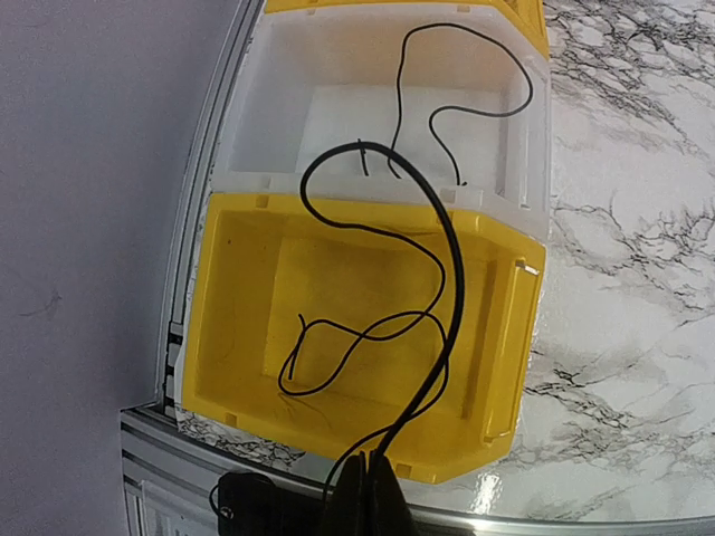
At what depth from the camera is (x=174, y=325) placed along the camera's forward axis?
0.302 metres

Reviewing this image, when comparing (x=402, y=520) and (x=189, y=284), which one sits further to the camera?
(x=189, y=284)

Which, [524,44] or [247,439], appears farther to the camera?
[247,439]

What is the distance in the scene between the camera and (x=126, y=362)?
295mm

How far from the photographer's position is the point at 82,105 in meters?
0.209

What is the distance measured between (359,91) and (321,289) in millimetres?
147

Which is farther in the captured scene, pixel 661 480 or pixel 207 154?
pixel 207 154

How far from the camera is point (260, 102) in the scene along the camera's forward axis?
200 mm

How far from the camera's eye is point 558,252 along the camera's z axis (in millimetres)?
219

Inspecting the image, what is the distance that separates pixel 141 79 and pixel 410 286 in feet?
0.936

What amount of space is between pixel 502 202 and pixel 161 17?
33.3 centimetres

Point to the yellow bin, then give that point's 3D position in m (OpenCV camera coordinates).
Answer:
(508, 336), at (0.074, 0.031, 0.183)

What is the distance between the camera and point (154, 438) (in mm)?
278

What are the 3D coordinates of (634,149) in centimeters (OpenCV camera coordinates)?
(19.0, -8.9, 20.9)

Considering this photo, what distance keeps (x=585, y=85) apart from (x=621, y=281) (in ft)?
0.473

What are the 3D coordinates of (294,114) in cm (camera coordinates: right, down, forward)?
(-4.8, -11.1, 24.0)

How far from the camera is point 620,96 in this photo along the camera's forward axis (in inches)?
8.38

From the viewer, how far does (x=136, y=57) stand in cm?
24.6
